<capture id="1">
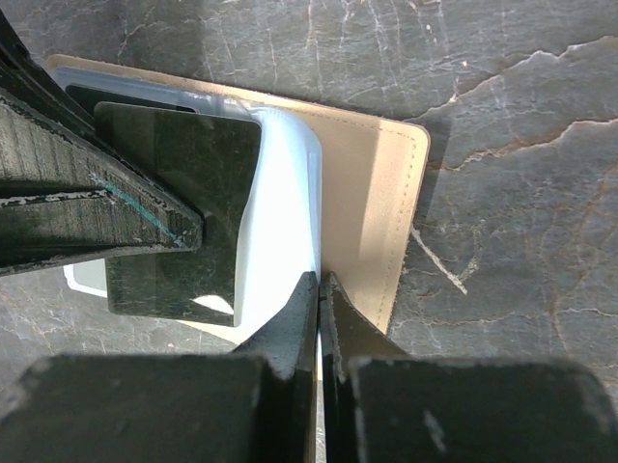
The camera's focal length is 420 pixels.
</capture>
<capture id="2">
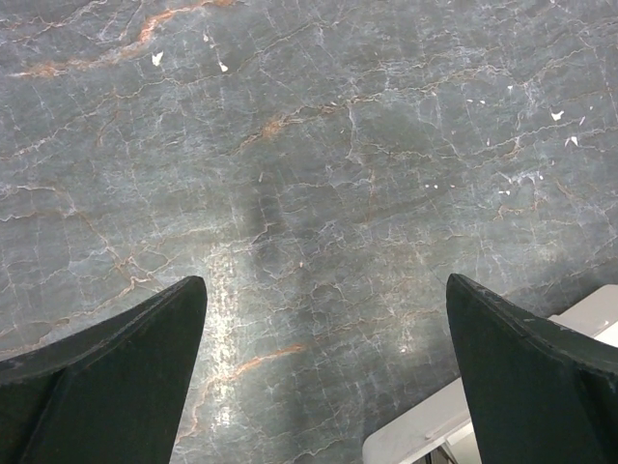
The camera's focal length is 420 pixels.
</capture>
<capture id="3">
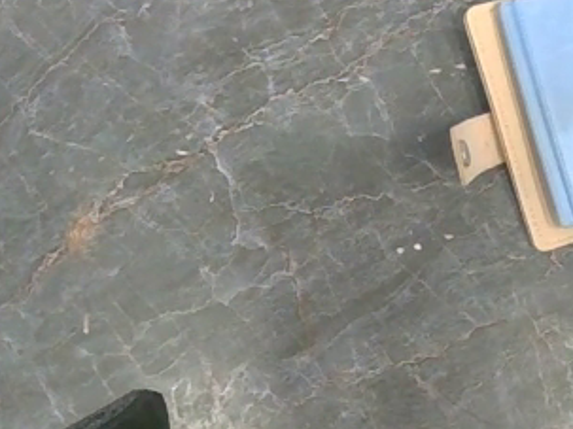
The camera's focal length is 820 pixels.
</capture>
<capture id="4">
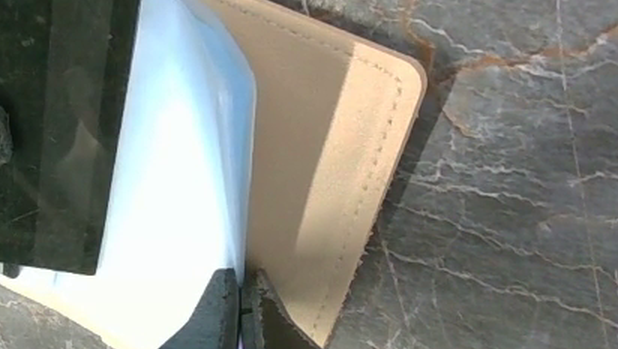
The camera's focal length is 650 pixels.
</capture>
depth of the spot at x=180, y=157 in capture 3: 0.345 m
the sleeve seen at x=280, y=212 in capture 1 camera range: 0.151 m
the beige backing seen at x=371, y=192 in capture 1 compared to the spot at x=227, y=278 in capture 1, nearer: the beige backing seen at x=371, y=192 in capture 1
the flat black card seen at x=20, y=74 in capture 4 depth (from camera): 0.144 m
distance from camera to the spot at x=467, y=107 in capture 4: 0.125 m
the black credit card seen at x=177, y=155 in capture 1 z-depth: 0.148 m
